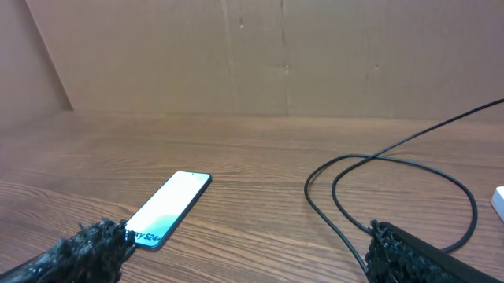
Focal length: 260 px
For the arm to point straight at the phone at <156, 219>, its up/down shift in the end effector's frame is 18.1 centimeters down.
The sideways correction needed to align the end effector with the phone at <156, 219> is 13.3 centimeters to the left.
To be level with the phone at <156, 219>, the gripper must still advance 20.8 centimeters.
